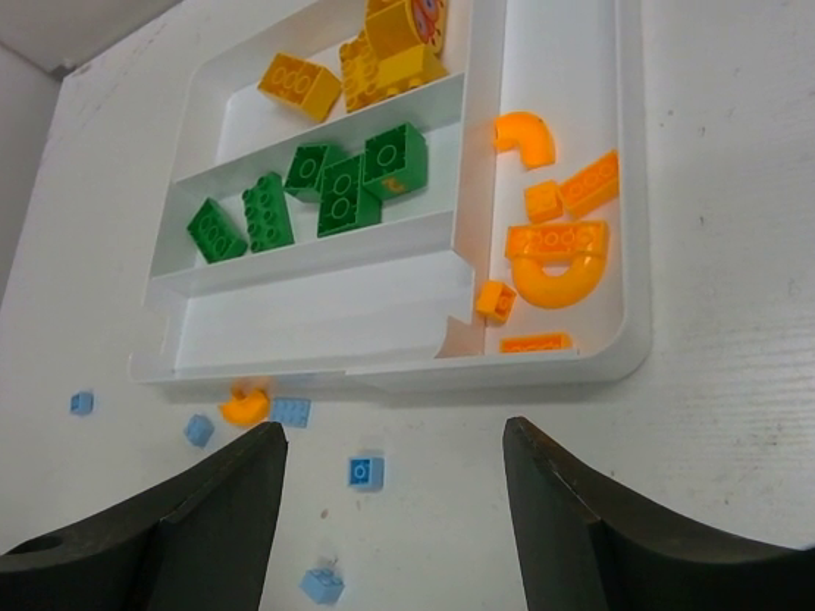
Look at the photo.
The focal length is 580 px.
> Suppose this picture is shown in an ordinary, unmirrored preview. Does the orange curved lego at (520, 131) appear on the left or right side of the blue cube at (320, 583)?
right
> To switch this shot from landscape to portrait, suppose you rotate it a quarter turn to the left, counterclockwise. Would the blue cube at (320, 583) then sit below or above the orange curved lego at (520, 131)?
below
